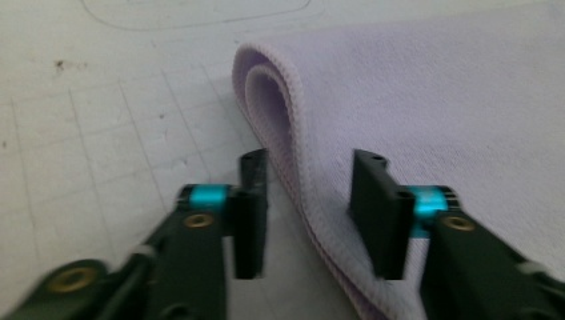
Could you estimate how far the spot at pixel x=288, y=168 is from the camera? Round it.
10cm
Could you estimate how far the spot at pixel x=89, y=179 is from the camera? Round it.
10cm
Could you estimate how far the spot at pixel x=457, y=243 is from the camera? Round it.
6cm
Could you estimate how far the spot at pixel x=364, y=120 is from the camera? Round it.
16cm
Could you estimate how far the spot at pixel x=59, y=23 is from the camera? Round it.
14cm
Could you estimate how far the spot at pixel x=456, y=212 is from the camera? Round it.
7cm
